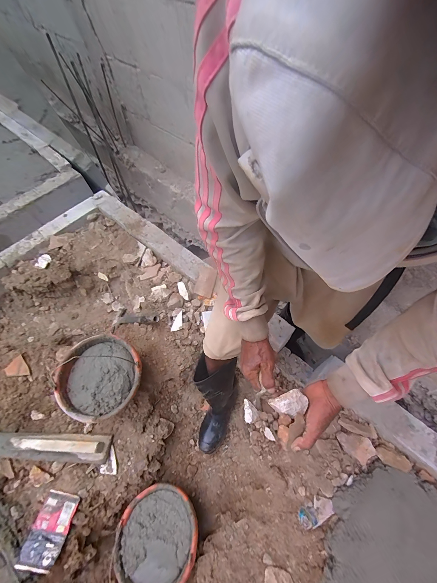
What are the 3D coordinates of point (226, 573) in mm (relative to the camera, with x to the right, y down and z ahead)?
(23, 773, 604)

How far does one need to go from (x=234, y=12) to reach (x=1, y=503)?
116.5 centimetres

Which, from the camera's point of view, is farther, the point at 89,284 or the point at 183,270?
the point at 89,284

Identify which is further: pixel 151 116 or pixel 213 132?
pixel 151 116

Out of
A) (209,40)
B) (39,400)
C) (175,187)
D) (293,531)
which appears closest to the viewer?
(209,40)

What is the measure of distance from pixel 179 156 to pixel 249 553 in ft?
5.120

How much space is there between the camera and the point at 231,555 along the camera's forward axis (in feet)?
2.041

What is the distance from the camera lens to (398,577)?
53.4cm

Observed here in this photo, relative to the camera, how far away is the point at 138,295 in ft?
3.524

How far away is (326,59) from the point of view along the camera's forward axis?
0.256ft

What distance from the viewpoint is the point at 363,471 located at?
26.52 inches

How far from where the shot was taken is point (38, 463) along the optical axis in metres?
0.732

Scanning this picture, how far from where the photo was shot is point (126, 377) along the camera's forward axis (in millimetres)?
731

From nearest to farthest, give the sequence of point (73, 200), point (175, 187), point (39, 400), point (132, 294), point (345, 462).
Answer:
1. point (345, 462)
2. point (39, 400)
3. point (132, 294)
4. point (175, 187)
5. point (73, 200)

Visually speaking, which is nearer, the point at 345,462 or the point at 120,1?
the point at 345,462

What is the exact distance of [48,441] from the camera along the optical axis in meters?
0.707

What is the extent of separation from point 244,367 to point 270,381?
2.26 inches

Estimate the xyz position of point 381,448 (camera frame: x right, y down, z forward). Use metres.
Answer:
(0.504, 0.488, 0.692)

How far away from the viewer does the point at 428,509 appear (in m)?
0.599

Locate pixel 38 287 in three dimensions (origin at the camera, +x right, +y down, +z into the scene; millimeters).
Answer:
(-823, -13, 1113)

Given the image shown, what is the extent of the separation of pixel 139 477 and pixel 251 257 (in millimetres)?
807

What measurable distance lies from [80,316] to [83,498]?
29.32 inches

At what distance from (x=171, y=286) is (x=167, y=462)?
2.216ft
